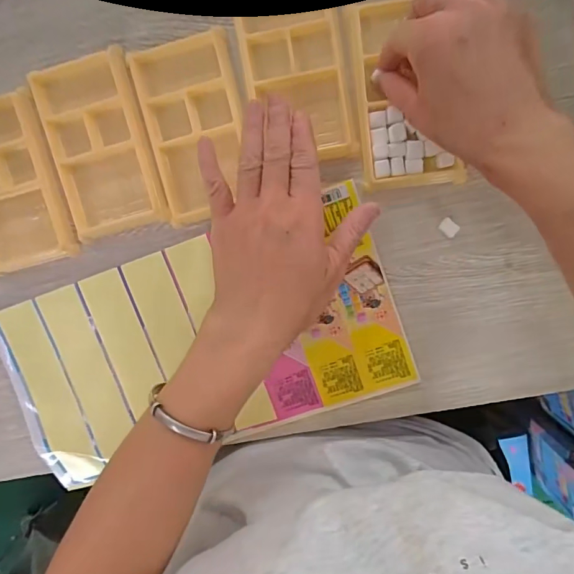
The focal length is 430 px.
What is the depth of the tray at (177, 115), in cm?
33.9
